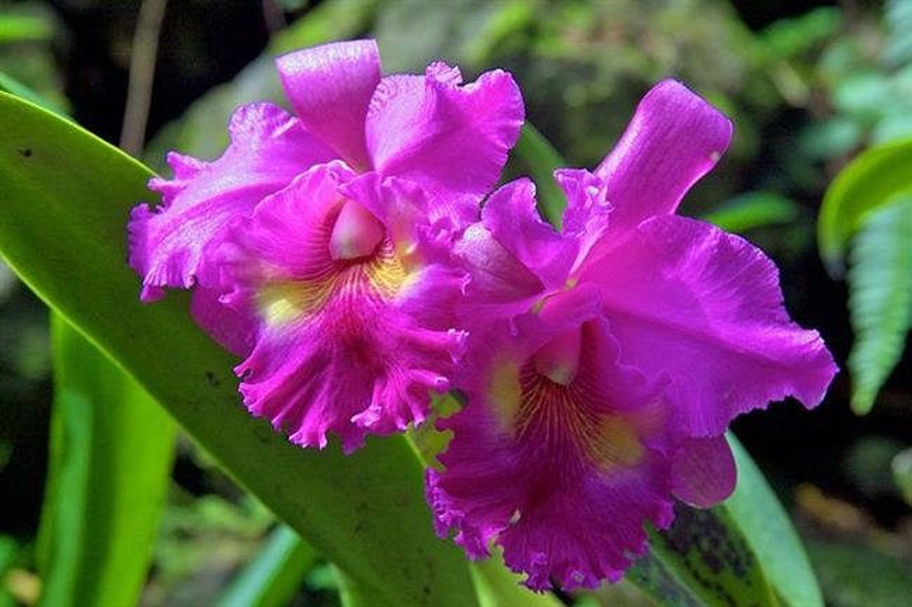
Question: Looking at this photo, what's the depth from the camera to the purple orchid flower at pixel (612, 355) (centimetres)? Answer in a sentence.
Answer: Along the camera's viewing axis, the purple orchid flower at pixel (612, 355) is 48.2 centimetres out.

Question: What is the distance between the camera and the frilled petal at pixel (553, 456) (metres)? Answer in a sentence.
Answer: The camera sees the frilled petal at pixel (553, 456) at a depth of 0.476 metres.

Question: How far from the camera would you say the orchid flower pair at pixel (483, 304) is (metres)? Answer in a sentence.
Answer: From the lens, the orchid flower pair at pixel (483, 304) is about 0.472 metres away.

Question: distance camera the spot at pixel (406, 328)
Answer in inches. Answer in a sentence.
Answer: The camera is separated from the spot at pixel (406, 328) by 18.0 inches.

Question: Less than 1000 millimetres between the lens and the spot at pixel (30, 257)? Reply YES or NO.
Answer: YES

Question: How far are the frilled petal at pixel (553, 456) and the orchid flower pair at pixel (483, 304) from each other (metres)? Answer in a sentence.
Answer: The segment joining the frilled petal at pixel (553, 456) and the orchid flower pair at pixel (483, 304) has a length of 0.052 metres.

